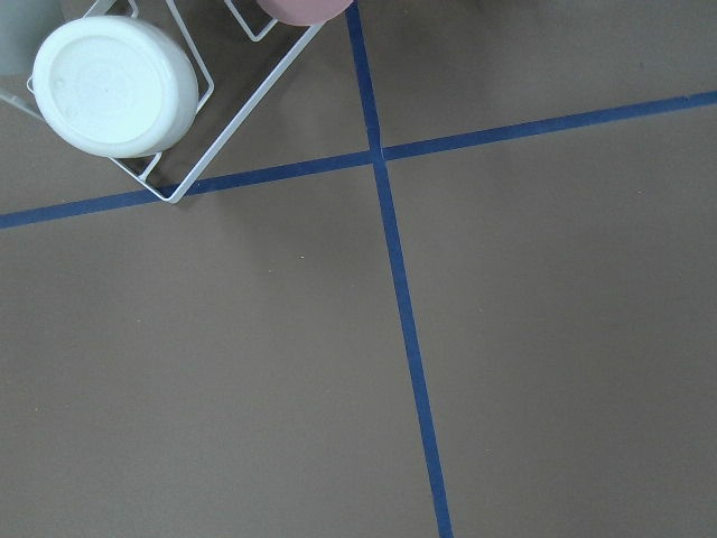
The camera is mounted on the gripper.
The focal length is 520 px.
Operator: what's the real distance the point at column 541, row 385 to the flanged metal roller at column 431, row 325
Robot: I can't see the flanged metal roller here.
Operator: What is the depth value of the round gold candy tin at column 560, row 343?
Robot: I can't answer that: there isn't a round gold candy tin in the photo.
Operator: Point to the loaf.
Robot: I can't see the loaf here.
